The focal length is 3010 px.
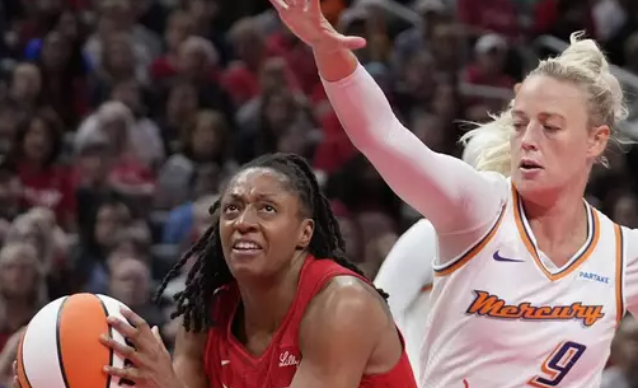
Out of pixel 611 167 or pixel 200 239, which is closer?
pixel 200 239

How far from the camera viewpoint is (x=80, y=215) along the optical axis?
17152 millimetres

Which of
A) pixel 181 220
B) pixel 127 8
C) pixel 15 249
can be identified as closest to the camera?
pixel 15 249

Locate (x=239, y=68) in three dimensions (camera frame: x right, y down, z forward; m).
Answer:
(-0.54, -0.86, 20.52)

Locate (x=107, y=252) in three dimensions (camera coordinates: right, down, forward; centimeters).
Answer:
(-115, 32, 1639)

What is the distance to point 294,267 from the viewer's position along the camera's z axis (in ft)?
23.6

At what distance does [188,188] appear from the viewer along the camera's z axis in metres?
18.0

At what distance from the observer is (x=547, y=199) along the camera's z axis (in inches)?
302

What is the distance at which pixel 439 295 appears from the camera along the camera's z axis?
7.65 meters

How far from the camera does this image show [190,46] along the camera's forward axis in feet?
65.1

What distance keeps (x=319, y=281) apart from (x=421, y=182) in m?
0.34

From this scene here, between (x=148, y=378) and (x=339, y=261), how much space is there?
1.24m

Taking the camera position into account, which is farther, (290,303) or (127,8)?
(127,8)

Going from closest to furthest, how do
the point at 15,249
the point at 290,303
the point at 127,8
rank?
the point at 290,303
the point at 15,249
the point at 127,8

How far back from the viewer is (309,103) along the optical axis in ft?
65.8

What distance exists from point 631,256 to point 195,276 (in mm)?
1159

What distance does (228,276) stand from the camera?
24.9ft

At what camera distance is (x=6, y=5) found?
2122cm

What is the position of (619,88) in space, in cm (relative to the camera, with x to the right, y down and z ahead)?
(79, -28, 791)

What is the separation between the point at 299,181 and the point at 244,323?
15.7 inches

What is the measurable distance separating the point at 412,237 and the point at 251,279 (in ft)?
7.11

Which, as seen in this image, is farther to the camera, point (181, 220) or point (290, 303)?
point (181, 220)

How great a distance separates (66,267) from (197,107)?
3.65 metres
